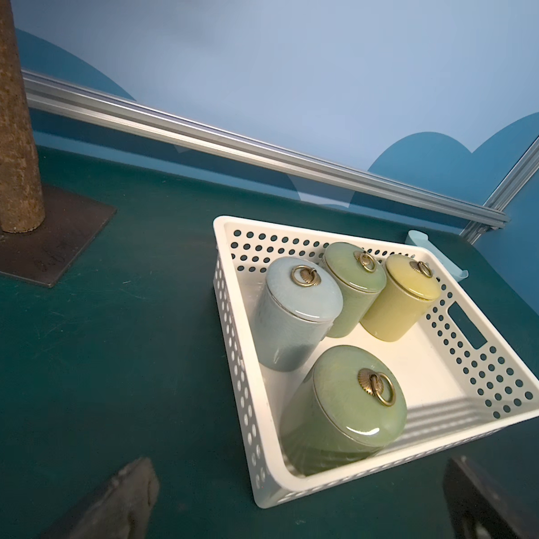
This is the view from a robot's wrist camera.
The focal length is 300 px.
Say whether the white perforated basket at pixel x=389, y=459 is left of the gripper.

no

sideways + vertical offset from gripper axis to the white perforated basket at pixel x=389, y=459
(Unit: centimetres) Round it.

right 6 cm and down 10 cm

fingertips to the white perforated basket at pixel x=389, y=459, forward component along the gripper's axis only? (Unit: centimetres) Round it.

about 7 cm

